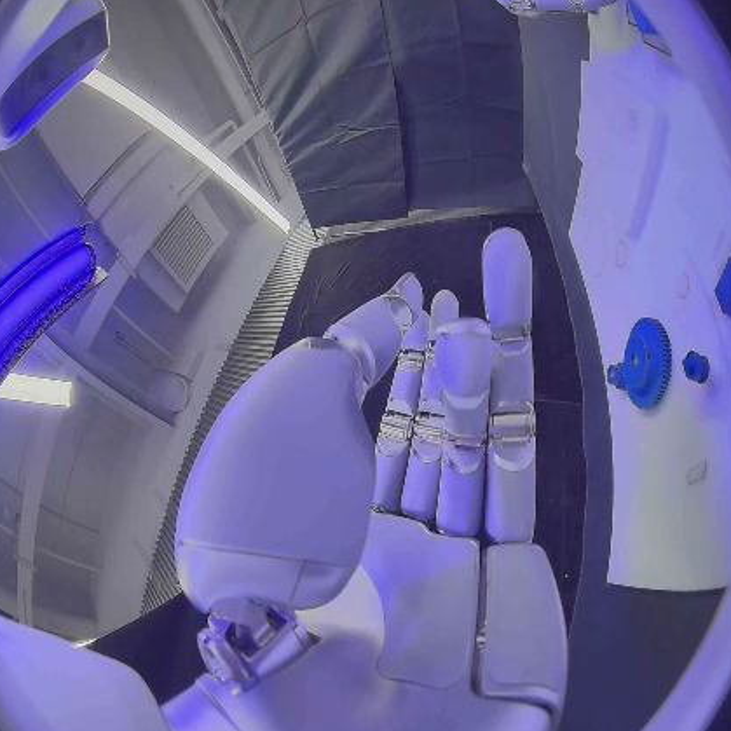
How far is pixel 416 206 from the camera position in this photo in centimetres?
127.9

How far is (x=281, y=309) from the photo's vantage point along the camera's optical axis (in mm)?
1337

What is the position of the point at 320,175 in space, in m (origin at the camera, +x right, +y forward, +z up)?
(-0.257, 1.208, 0.899)

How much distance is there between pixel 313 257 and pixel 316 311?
466 millimetres

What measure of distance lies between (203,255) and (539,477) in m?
2.376

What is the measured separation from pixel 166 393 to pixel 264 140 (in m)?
2.324

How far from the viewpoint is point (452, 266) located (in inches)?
40.27

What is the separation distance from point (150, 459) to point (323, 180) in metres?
1.828

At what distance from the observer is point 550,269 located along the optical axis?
2.787 feet

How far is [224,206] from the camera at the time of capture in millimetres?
1738

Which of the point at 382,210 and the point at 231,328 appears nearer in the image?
the point at 382,210

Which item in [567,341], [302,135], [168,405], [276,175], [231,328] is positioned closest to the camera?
[567,341]

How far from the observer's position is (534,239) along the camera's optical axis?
0.951 m

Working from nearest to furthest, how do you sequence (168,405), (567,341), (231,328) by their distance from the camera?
(567,341) < (168,405) < (231,328)

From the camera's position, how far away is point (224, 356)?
1507mm

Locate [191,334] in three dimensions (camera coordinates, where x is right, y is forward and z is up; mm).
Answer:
(-1298, 1464, 199)

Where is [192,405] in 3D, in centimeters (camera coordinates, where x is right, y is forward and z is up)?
(-116.6, 132.4, -21.0)

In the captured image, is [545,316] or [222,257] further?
[222,257]

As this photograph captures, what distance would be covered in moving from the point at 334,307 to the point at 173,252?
1.442 m

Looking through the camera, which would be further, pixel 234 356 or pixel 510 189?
pixel 234 356

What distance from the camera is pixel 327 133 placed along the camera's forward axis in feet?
3.377

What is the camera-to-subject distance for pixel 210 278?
5.350 ft

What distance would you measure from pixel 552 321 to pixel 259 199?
189.8cm
